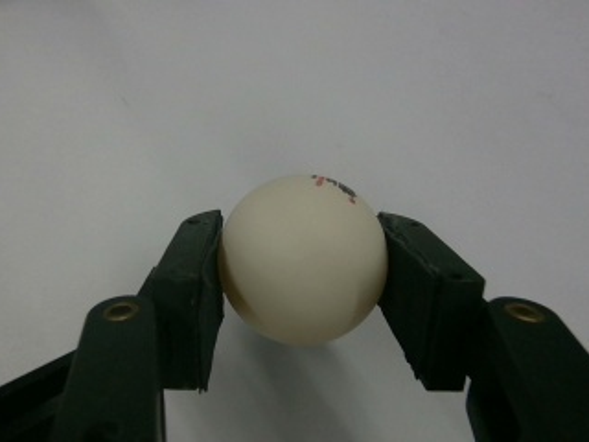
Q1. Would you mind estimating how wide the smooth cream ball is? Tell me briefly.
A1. About 3.3 cm across.

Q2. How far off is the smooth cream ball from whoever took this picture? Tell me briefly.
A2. Estimated at 6.8 cm.

